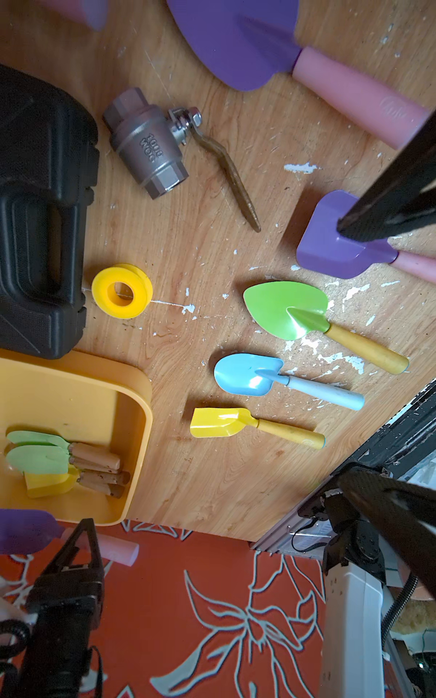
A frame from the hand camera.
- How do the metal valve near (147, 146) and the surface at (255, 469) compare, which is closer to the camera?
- The metal valve near (147, 146), it seems.
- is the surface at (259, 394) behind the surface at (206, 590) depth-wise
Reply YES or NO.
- NO.
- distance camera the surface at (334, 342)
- Roughly 330 mm from the viewpoint.
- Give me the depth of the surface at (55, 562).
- Somewhere near 310 mm.
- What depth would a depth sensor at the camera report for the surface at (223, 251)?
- 272 mm.
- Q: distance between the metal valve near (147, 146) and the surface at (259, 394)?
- About 303 mm apart.
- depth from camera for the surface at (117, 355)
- That's 348 mm.
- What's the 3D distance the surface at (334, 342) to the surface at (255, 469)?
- Approximately 294 mm.
